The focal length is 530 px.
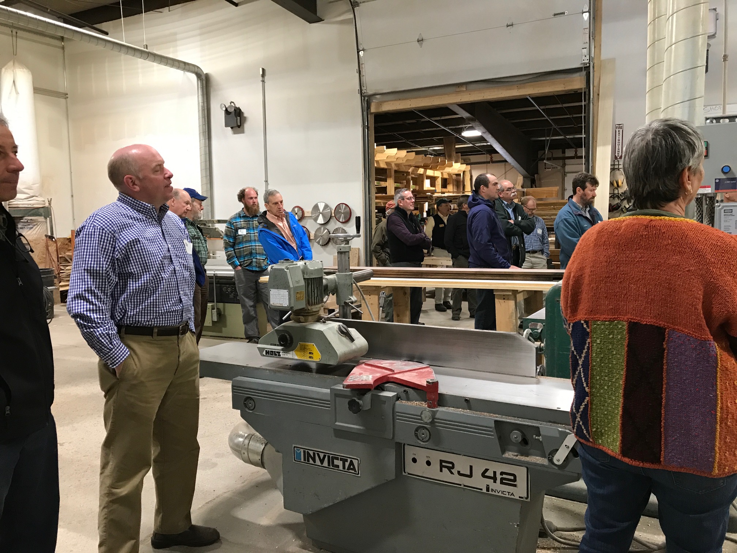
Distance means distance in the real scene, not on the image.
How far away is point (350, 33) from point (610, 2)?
8.81 feet

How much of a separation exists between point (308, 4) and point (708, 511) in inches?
241

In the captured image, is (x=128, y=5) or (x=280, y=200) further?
(x=128, y=5)

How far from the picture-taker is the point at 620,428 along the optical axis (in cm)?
108

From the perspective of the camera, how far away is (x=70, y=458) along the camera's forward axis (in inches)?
110

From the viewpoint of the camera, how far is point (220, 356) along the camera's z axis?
1.98m

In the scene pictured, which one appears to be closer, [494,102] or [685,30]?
[685,30]

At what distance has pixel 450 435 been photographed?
4.73ft

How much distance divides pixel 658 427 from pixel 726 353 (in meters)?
0.19

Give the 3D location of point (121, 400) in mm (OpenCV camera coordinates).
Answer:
(-768, 386, 1659)

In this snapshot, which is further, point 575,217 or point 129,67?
point 129,67

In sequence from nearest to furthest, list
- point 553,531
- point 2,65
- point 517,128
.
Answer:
point 553,531 → point 2,65 → point 517,128

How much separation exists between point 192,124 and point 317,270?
20.4 ft

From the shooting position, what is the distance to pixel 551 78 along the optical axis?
200 inches

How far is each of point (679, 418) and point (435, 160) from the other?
6.99 metres

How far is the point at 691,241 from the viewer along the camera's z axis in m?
1.01

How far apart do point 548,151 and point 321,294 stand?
12550 millimetres

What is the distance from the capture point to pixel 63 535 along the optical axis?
82.6 inches

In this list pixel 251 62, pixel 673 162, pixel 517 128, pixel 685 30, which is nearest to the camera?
pixel 673 162

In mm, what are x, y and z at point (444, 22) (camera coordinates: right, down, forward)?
(781, -2599, 5469)

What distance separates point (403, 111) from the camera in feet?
22.2

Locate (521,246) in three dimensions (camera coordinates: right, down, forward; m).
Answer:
(1.32, -0.26, 4.59)

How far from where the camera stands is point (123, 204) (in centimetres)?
172
